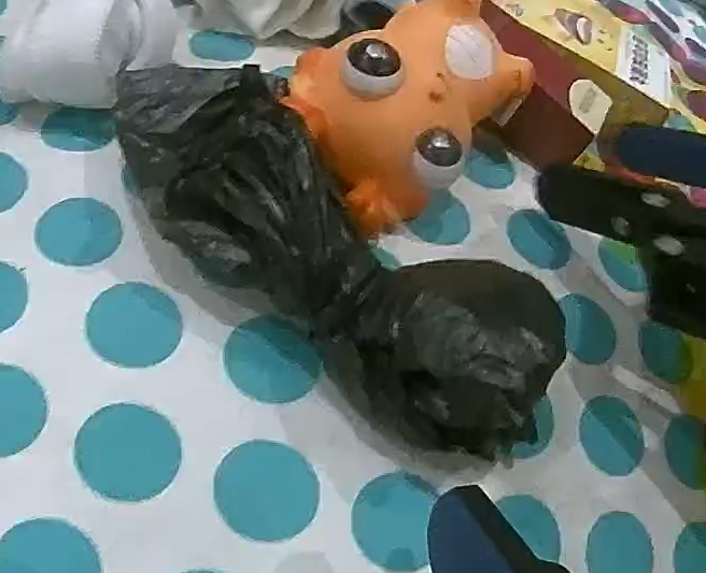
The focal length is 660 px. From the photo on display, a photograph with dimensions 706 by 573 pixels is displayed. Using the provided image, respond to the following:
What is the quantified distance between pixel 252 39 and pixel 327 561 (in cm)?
18.9

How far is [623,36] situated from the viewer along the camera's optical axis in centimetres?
26.5

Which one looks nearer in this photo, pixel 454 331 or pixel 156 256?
pixel 454 331

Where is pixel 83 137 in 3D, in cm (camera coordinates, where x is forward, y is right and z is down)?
(19.3, -8.3, -4.8)

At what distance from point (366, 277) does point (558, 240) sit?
0.311 ft

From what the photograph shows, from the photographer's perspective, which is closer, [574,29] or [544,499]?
[544,499]

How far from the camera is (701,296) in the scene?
0.143m

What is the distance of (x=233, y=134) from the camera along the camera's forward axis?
151 millimetres

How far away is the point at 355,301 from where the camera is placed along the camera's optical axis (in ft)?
0.507

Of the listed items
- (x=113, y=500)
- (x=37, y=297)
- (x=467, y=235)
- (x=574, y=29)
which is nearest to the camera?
(x=113, y=500)

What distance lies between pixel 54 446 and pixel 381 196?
0.362 ft

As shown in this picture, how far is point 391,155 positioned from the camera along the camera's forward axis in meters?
0.181

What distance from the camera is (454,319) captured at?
5.81 inches

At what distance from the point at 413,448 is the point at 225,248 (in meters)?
0.068

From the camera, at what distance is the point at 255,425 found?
0.511ft

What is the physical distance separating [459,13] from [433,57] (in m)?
0.026

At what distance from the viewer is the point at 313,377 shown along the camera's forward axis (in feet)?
0.549

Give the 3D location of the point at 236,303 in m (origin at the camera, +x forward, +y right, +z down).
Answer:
(0.173, -0.031, 0.005)

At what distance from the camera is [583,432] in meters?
0.181

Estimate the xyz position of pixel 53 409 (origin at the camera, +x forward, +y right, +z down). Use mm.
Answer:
(143, -70, 29)

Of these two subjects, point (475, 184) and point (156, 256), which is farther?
point (475, 184)

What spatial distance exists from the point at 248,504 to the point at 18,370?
65 millimetres

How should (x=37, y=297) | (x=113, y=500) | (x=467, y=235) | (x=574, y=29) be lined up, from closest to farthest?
(x=113, y=500), (x=37, y=297), (x=467, y=235), (x=574, y=29)
